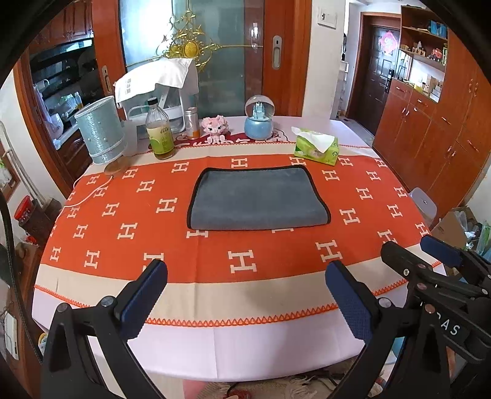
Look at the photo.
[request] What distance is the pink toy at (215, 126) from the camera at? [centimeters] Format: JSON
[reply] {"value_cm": 58.2}
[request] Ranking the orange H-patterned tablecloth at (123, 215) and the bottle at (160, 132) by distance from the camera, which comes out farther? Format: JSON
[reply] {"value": "bottle"}
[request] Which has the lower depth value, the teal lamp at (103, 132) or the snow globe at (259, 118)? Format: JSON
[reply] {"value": "teal lamp"}
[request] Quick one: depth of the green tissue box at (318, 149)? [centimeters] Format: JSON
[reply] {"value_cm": 47.5}
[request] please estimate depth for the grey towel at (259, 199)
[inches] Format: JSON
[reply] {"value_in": 16.6}
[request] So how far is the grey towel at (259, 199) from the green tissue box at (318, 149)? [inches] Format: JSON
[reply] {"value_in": 9.0}
